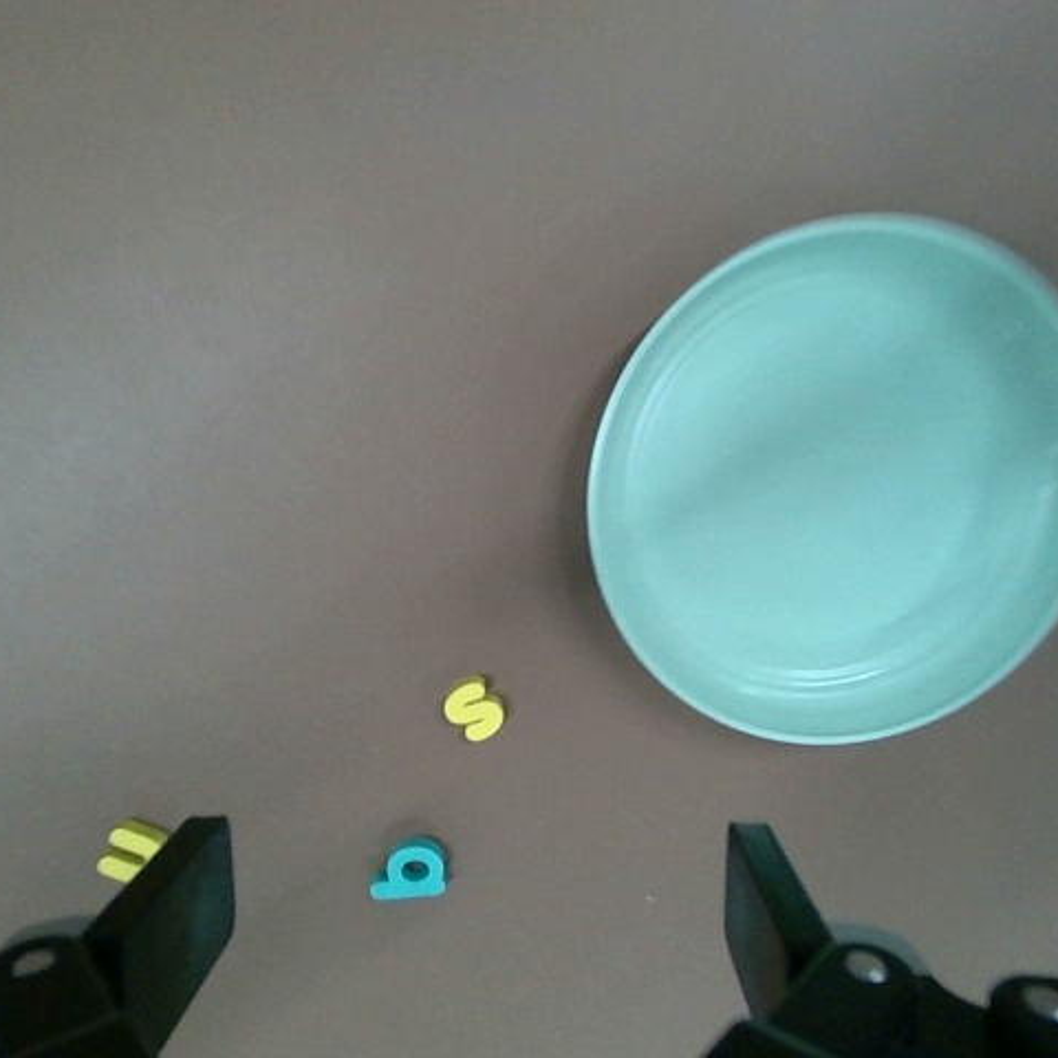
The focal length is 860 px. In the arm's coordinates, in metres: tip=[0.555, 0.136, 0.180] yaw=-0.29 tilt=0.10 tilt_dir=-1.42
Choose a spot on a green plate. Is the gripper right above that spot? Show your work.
Green plate: at (851, 474)
Where the gripper would land: (492, 591)
Offset right in the picture ≈ 0.141 m
Offset up in the picture ≈ 0.044 m
Picture right, in the arm's axes = (cos(yaw), sin(yaw)) = (cos(-0.29), sin(-0.29)) = (0.958, -0.286)
Picture up, in the arm's axes = (-sin(yaw), cos(yaw)) = (0.286, 0.958)
Move = offset right * picture right + offset up * picture up = 0.141 * (0.958, -0.286) + 0.044 * (0.286, 0.958) = (0.148, 0.002) m
New position = tip + move = (0.555, 0.136) + (0.148, 0.002) = (0.703, 0.138) m
Distance to move = sqrt(0.148^2 + 0.002^2) = 0.148 m
Lined up (within 0.02 m)? 0.148 >= 0.02, so no
